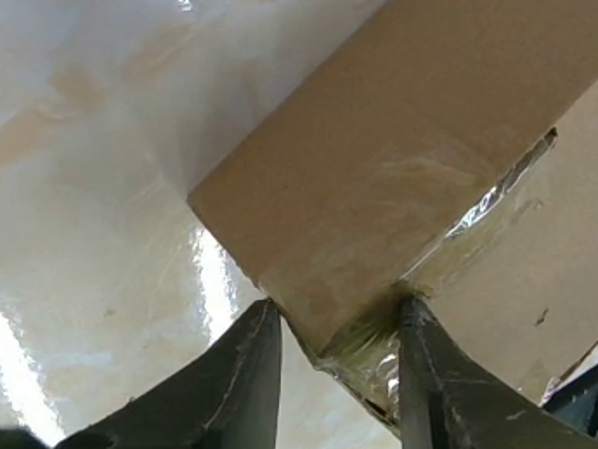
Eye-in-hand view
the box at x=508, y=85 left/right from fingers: 3.6 cm right.
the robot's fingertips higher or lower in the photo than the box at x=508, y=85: Lower.
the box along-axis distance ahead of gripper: 3.3 cm.
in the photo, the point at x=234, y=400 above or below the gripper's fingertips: Below.
